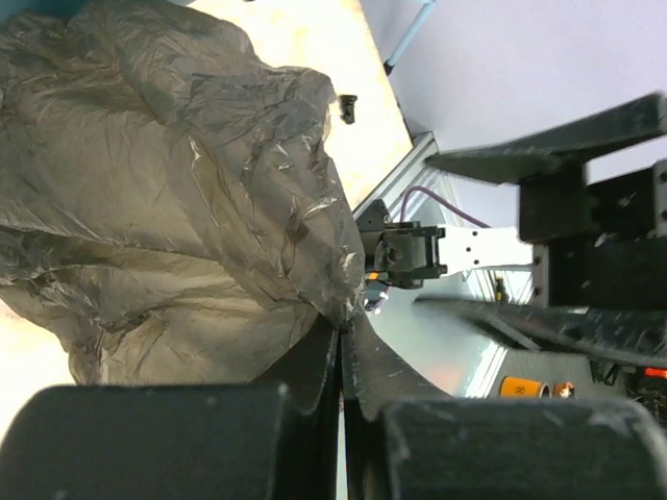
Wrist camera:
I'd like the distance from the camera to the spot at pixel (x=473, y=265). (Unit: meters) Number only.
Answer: 0.562
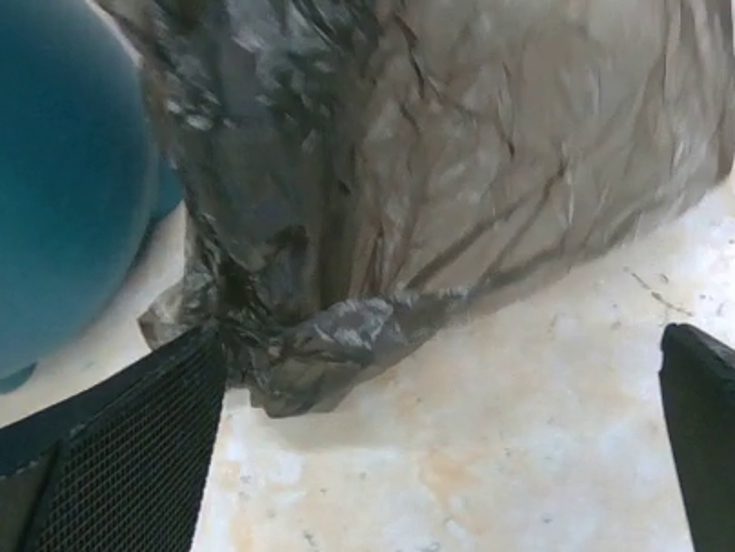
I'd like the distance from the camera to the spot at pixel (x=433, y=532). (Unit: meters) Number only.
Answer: 0.310
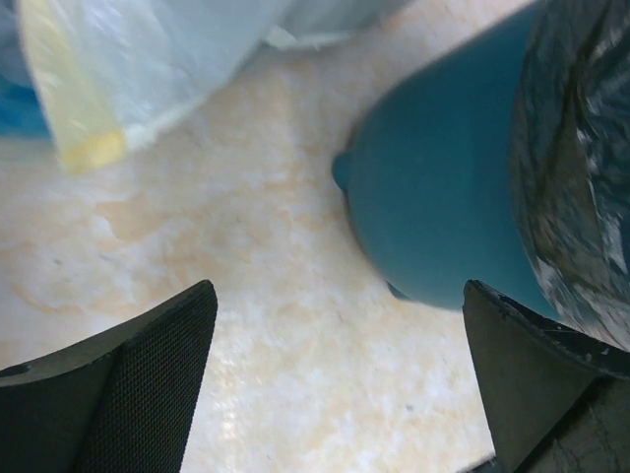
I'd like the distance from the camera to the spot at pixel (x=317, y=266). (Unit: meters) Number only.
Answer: 0.336
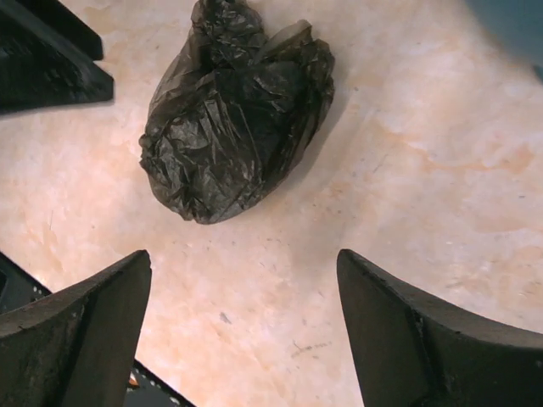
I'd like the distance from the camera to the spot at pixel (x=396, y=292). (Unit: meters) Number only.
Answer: 0.100
